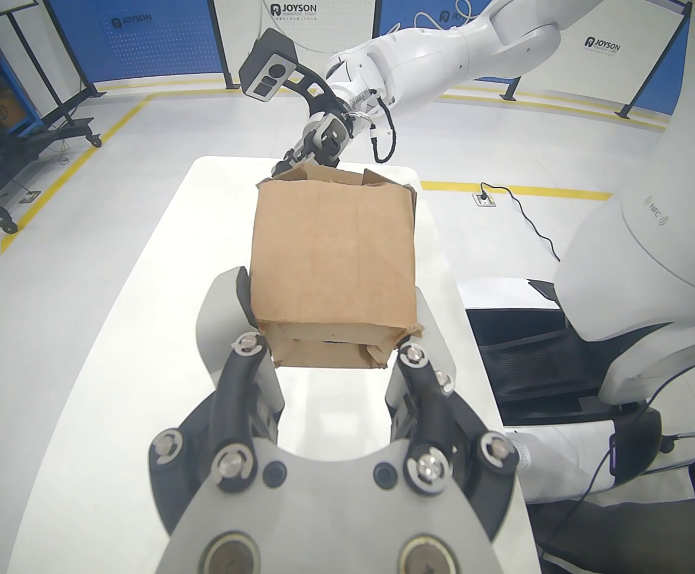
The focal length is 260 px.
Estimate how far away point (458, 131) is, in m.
2.16
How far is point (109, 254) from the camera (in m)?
1.29
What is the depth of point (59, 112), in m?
2.12
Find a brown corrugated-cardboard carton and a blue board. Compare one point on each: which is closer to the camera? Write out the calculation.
Brown corrugated-cardboard carton: at (334, 250), depth ~ 11.3 cm
Blue board: at (117, 38), depth ~ 219.0 cm
Comparison: 11.3 < 219.0
Answer: brown corrugated-cardboard carton
